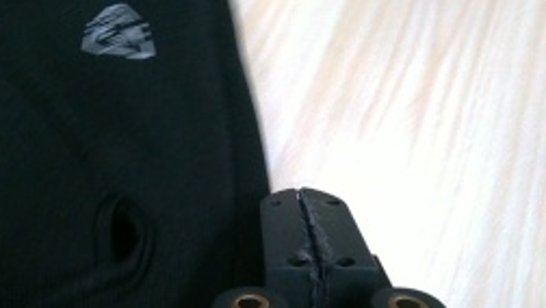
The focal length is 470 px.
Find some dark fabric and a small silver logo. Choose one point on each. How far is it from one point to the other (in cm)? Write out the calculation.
Dark fabric: pixel (33, 178), depth ≈ 9.9 cm
Small silver logo: pixel (118, 35), depth ≈ 12.7 cm
Difference in the image plane ≈ 4.1 cm
Depth difference = 12.7 − 9.9 = 2.8 cm
Straight-line distance = √(difference in the image plane² + depth difference²) = √(4.1² + 2.8²) = 5.0 cm
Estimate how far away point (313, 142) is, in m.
0.146
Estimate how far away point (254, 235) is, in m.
0.112
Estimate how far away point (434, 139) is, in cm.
16.0
